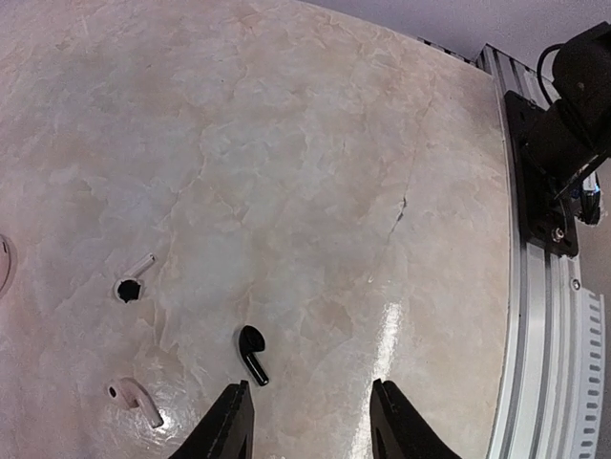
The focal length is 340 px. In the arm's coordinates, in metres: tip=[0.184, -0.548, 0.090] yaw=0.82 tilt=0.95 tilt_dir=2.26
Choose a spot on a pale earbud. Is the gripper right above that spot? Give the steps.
Pale earbud: pixel (135, 400)
Where the gripper would land: (285, 395)
Gap right in the picture ~ -0.080 m
Gap up in the picture ~ -0.008 m
Picture right, in the arm's axes = (cos(yaw), sin(yaw)) = (cos(0.82), sin(0.82)) = (0.682, 0.731)
Picture up, in the arm's axes = (-sin(yaw), cos(yaw)) = (-0.731, 0.682)
Move = gap right * picture right + gap up * picture up = -0.080 * (0.682, 0.731) + (-0.008) * (-0.731, 0.682) = (-0.049, -0.064) m
New position = tip + move = (0.184, -0.548) + (-0.049, -0.064) = (0.135, -0.612) m
Length of the move = sqrt((-0.049)**2 + (-0.064)**2) = 0.081 m
Lined up (within 0.02 m)? 0.081 >= 0.02, so no
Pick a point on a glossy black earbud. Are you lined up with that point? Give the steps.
Glossy black earbud: pixel (250, 357)
Where the gripper would land: (285, 395)
Gap right in the picture ~ -0.018 m
Gap up in the picture ~ 0.020 m
Picture right, in the arm's axes = (cos(yaw), sin(yaw)) = (cos(0.82), sin(0.82)) = (0.682, 0.731)
Picture up, in the arm's axes = (-sin(yaw), cos(yaw)) = (-0.731, 0.682)
Move = gap right * picture right + gap up * picture up = -0.018 * (0.682, 0.731) + 0.020 * (-0.731, 0.682) = (-0.027, 0.000) m
New position = tip + move = (0.184, -0.548) + (-0.027, 0.000) = (0.157, -0.548) m
Length of the move = sqrt((-0.027)**2 + 0.000**2) = 0.027 m
Lined up (within 0.02 m)? 0.027 >= 0.02, so no
